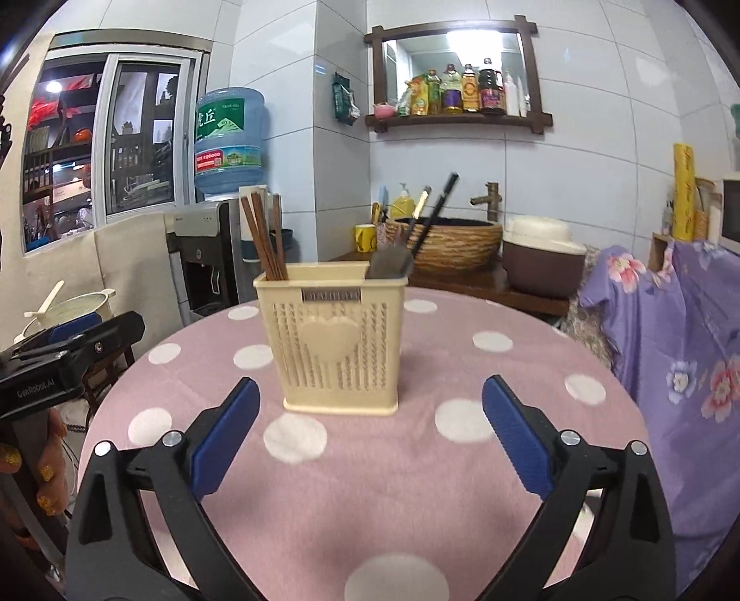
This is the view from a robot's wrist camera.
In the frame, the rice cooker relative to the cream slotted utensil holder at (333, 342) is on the right.
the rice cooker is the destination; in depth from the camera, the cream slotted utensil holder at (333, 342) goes farther
